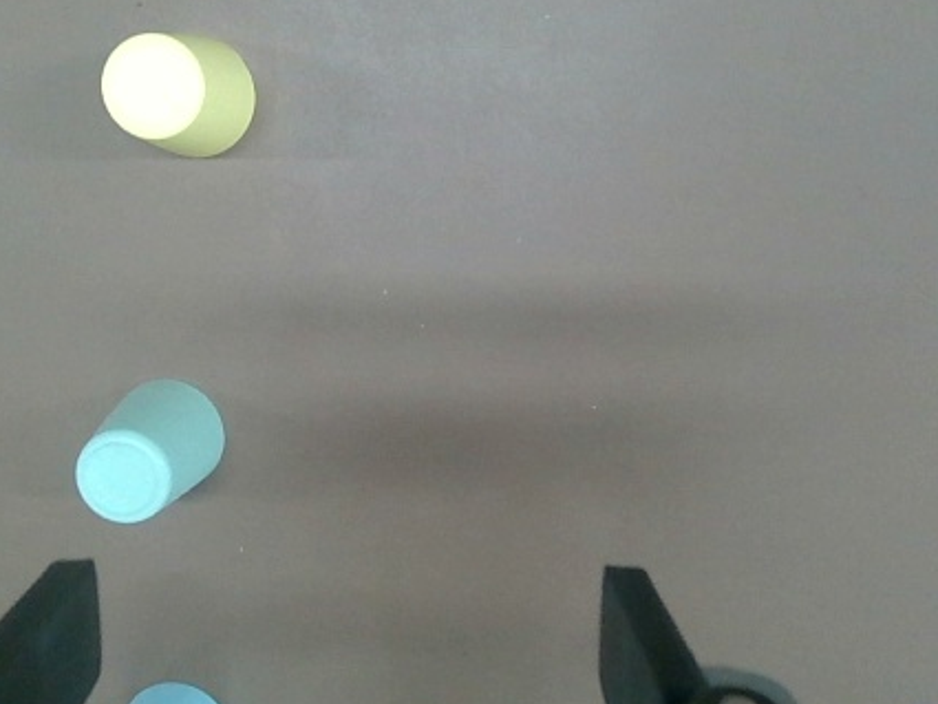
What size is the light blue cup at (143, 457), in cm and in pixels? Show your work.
True span ~ 9.8 cm
Endpoints: (92, 509), (205, 397)
Span in pixels = sqrt((205 - 92)**2 + (509 - 397)**2) = 159 px
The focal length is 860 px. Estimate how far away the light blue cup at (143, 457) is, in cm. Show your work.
Distance = focal length * true span / span in pixels = 860 * 9.8 / 159 = 53.0 cm
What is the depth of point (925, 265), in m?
0.534
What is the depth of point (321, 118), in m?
0.539
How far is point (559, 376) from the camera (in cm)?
55.3
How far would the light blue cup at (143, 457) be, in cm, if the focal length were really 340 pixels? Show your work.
Distance = focal length * true span / span in pixels = 340 * 9.8 / 159 = 21.0 cm
